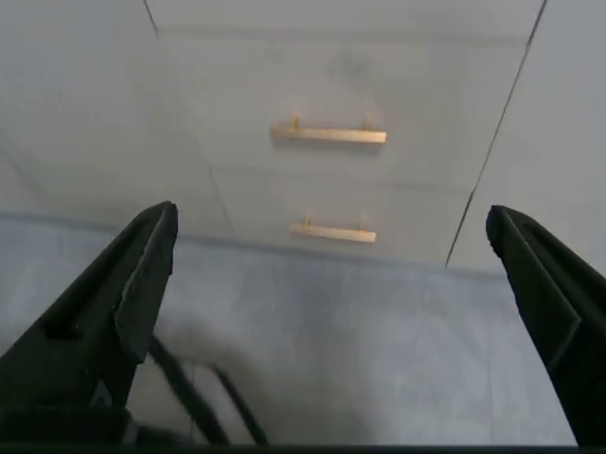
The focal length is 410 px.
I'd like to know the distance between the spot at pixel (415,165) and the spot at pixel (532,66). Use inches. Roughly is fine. 8 in
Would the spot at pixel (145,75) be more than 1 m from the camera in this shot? nope
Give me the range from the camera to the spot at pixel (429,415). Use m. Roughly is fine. 0.68 m
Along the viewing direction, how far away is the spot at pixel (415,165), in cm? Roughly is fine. 61 cm
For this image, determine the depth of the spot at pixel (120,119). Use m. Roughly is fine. 0.63 m
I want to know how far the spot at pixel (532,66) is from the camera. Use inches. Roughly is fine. 18 in
